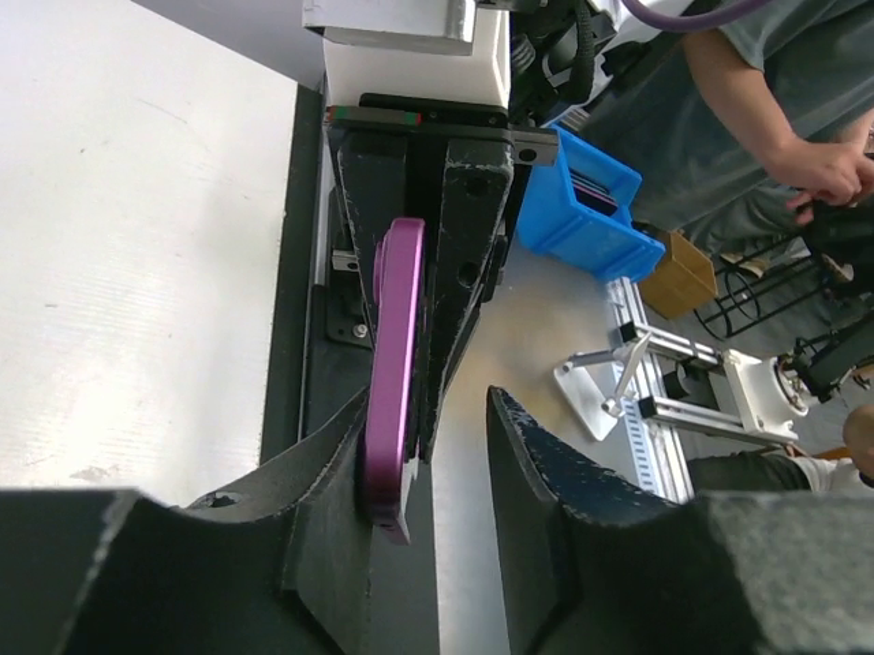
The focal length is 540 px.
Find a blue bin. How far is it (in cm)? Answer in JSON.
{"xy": [598, 244], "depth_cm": 78.7}
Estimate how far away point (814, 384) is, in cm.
91.5
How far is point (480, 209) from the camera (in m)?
0.176
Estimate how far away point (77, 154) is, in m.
0.456
